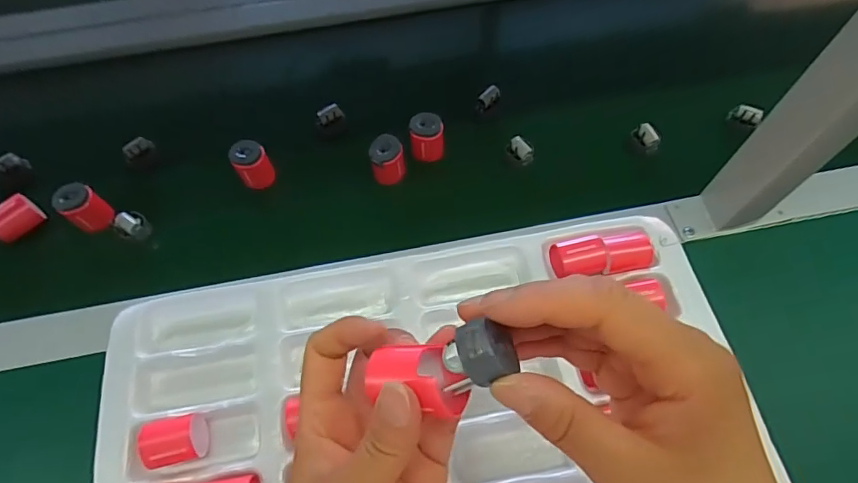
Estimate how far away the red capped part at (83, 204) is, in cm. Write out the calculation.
Opposite edges: (57, 189), (110, 227)
Actual size ≈ 5.9 cm
Apparent size = √((110 - 57)² + (227 - 189)²) = 65 px
Focal length ≈ 500 px
Depth = focal length × actual size / apparent size = 500 × 5.9 / 65 = 45.4 cm
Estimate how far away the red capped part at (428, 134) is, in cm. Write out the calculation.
Opposite edges: (426, 112), (426, 162)
Actual size ≈ 4.8 cm
Apparent size = 162 - 112 = 50 px
Depth = focal length × actual size / apparent size = 500 × 4.8 / 50 = 48.0 cm
